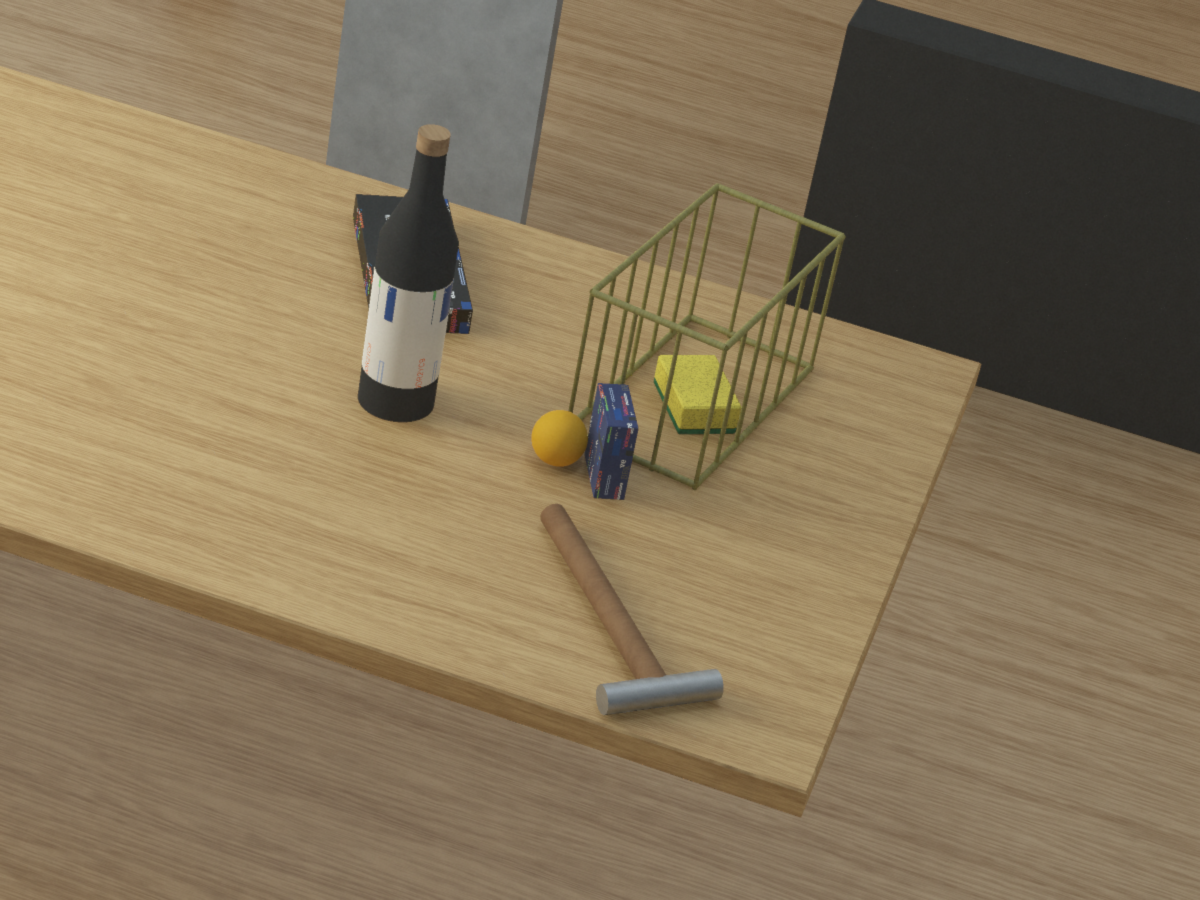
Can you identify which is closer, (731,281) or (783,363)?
(783,363)

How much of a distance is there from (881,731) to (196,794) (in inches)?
34.36

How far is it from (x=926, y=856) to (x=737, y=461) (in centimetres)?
79.8

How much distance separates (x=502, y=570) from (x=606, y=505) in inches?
6.17

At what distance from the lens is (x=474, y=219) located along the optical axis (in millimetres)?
3114

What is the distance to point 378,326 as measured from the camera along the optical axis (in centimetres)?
272.0

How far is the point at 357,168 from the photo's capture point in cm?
427.1

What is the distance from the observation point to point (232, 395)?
9.061ft

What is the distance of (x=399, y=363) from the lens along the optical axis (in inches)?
107.50

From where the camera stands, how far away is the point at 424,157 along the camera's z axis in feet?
8.636

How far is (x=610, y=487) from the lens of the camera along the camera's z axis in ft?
8.894

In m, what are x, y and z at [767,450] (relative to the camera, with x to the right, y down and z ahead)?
(0.167, 0.001, 2.832)

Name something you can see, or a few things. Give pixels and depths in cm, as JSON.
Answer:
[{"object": "bottle", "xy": [411, 292], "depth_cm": 268.5}, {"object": "ball", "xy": [559, 438], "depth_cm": 271.5}]

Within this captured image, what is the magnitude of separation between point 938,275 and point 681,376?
4.707ft

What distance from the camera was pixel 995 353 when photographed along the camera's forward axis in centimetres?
425.3

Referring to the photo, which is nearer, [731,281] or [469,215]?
[469,215]

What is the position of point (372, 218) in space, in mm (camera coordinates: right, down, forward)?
(-242, -246, 3021)
